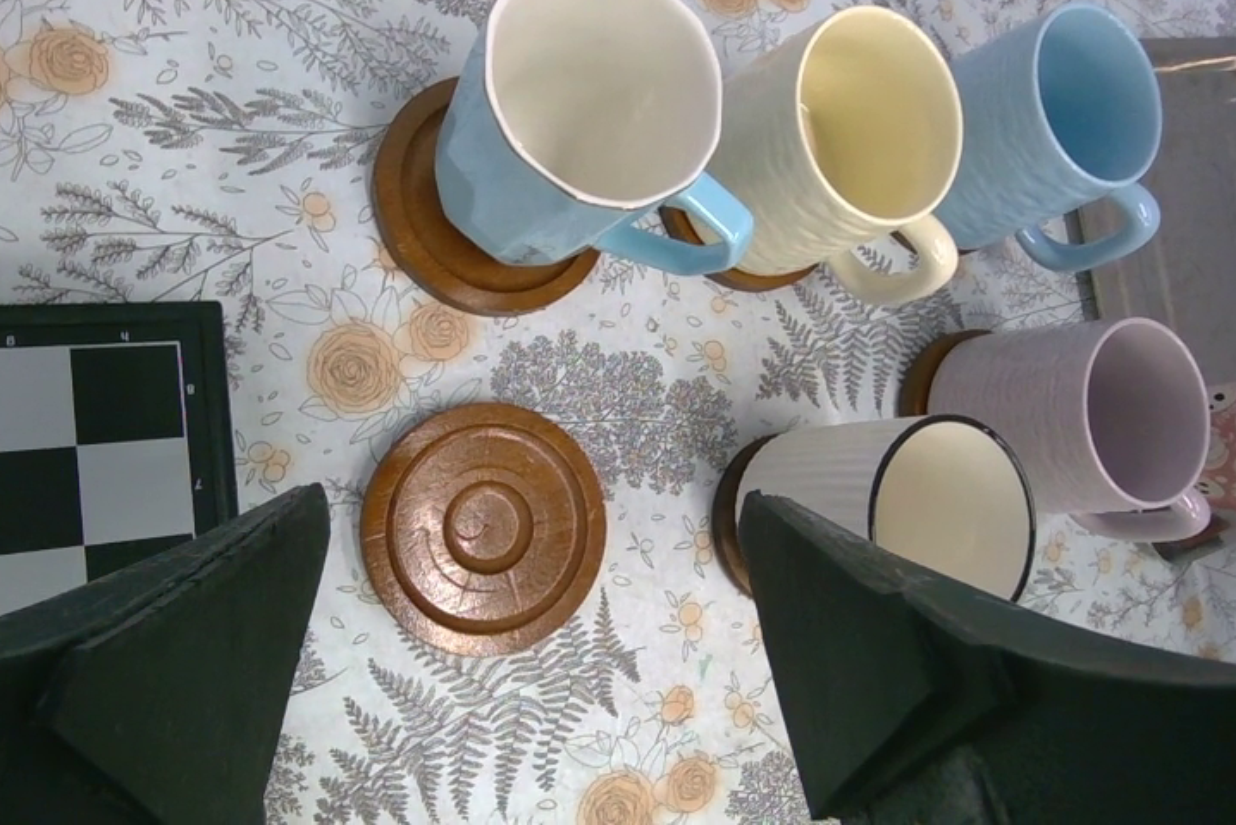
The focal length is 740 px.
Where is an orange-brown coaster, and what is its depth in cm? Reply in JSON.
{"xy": [484, 524], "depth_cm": 32.5}
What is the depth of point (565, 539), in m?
0.34
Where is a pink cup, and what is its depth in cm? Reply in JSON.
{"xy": [1087, 376], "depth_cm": 33.3}
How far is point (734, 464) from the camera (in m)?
0.37
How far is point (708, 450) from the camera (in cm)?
37.4
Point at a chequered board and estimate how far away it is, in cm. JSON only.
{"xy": [12, 471], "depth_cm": 25.4}
